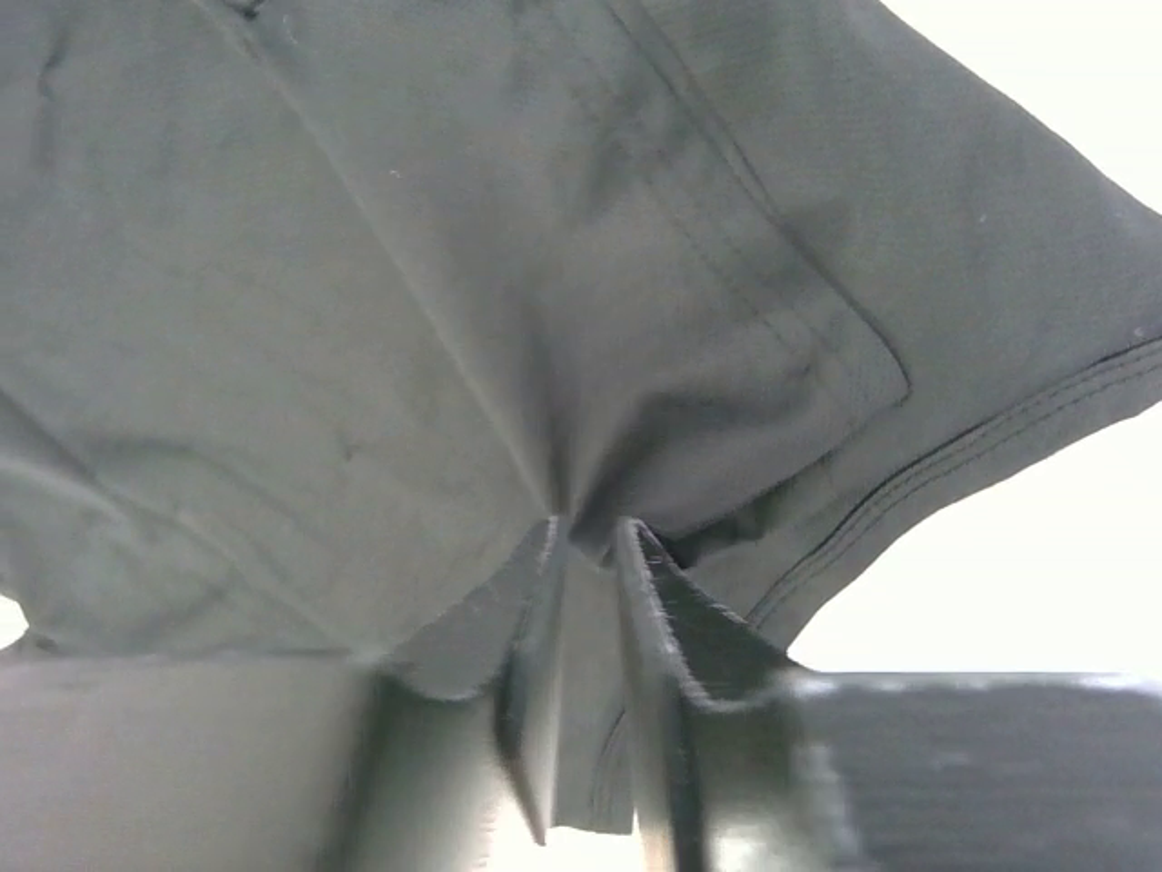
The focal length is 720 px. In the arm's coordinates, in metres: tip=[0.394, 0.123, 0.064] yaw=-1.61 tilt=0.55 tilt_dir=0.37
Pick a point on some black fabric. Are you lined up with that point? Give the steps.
Black fabric: pixel (382, 282)
Where the gripper would land: (627, 459)
Gap right in the image: about -0.070 m
Gap up in the image: about 0.041 m
Image right, in the arm's axes = (cos(yaw), sin(yaw)) = (cos(-1.61), sin(-1.61)) = (-0.039, -0.999)
Image up, in the arm's axes = (-sin(yaw), cos(yaw)) = (0.999, -0.039)
Move = gap right * image right + gap up * image up = -0.070 * (-0.039, -0.999) + 0.041 * (0.999, -0.039) = (0.044, 0.068) m
Target = tip + move = (0.394, 0.123) + (0.044, 0.068) = (0.438, 0.191) m
Length of the move = sqrt(0.044^2 + 0.068^2) = 0.081 m
Lined up (within 0.02 m)? 0.081 >= 0.02, so no
